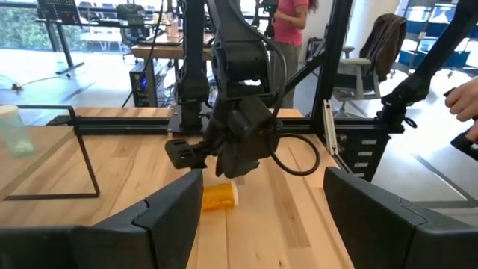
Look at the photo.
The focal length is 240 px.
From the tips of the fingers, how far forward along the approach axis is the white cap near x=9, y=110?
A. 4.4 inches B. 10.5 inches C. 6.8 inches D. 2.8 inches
C.
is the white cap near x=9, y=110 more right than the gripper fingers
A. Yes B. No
B.
